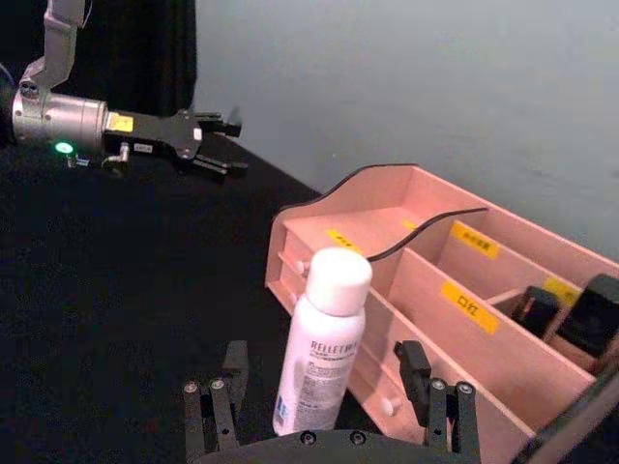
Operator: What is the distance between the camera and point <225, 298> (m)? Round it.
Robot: 0.40
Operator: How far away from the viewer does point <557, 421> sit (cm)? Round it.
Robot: 20
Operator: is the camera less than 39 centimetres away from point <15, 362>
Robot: yes
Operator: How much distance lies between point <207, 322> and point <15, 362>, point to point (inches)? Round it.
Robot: 6
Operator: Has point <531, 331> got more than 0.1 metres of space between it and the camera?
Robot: yes
